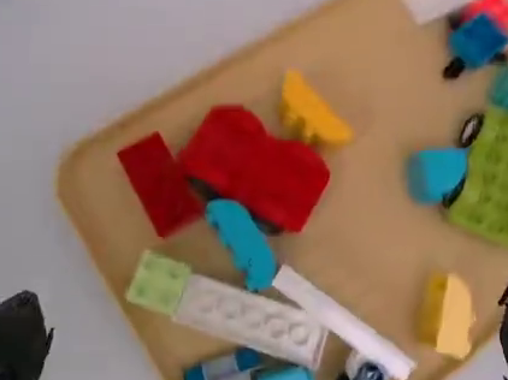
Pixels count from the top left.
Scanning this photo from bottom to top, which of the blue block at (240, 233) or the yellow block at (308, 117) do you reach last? The yellow block
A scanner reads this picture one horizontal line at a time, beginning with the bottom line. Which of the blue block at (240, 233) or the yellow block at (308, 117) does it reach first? The blue block
